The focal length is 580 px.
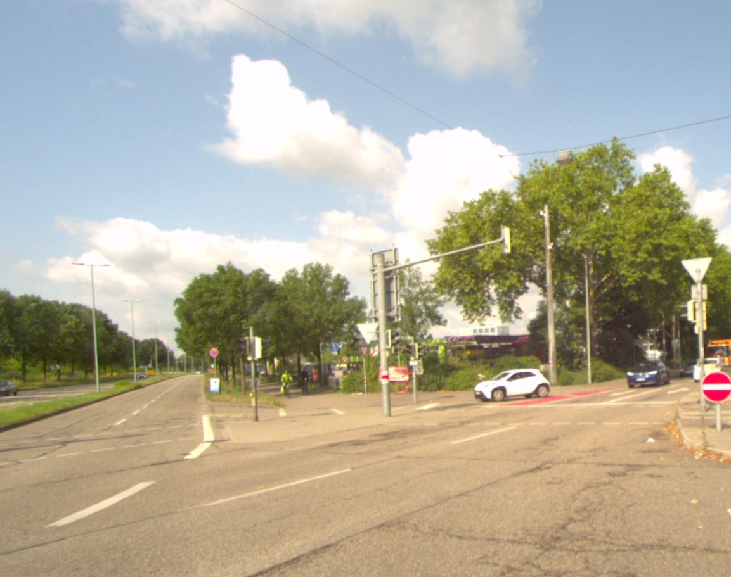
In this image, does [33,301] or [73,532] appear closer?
[73,532]

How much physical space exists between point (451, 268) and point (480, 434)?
2489cm

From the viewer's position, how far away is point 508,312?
36.8 metres

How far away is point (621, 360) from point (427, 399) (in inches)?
725

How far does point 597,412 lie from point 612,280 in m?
24.3

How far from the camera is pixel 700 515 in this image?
5832mm

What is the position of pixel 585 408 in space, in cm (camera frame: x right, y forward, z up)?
(741, 1830, -397)

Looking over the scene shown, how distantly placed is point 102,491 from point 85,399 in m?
33.1

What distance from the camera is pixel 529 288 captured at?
41.8 metres

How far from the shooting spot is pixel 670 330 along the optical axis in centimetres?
6487

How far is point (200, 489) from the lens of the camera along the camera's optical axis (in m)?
10.4

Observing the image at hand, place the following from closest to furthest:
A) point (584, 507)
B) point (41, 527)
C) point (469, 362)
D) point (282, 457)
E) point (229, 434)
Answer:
point (584, 507)
point (41, 527)
point (282, 457)
point (229, 434)
point (469, 362)

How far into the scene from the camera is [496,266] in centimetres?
3476

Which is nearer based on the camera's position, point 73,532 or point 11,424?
point 73,532

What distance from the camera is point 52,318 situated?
302ft

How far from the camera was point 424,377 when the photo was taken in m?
37.2

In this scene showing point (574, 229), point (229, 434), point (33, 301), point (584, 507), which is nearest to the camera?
point (584, 507)

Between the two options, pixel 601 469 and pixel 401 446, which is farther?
pixel 401 446

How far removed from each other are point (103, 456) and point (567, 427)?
1118 cm

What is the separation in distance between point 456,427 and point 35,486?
30.4 feet

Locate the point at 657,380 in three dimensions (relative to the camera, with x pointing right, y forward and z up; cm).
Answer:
(1715, 3077, -519)

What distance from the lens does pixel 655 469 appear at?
8.43m

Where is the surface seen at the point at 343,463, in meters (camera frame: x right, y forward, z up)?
(-0.34, 11.65, -3.43)
